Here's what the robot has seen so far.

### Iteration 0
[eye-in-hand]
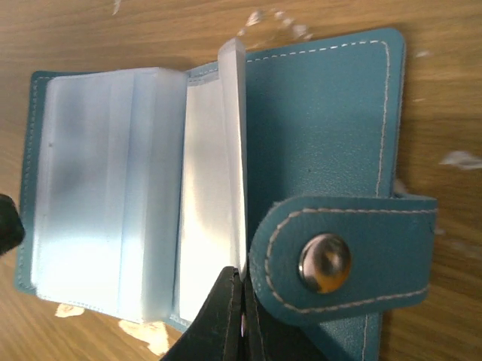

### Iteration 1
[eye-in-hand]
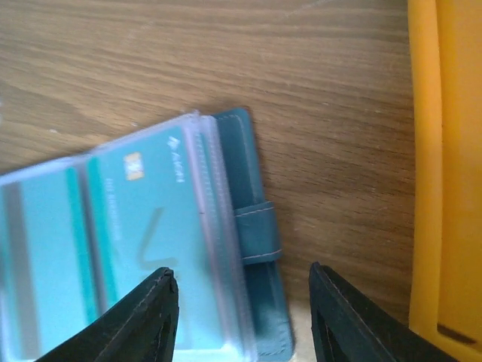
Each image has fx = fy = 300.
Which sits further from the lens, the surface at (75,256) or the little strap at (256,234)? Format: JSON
{"result": "surface at (75,256)"}
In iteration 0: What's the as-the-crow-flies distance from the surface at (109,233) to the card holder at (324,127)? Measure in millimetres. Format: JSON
{"result_mm": 87}
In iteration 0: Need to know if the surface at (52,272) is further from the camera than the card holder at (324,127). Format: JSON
{"result": true}
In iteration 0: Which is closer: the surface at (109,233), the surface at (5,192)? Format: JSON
{"result": "surface at (109,233)"}
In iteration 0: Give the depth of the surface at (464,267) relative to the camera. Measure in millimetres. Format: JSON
{"result_mm": 70}
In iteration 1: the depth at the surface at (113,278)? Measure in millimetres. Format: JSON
{"result_mm": 128}
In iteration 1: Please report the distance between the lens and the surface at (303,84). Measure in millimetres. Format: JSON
{"result_mm": 121}
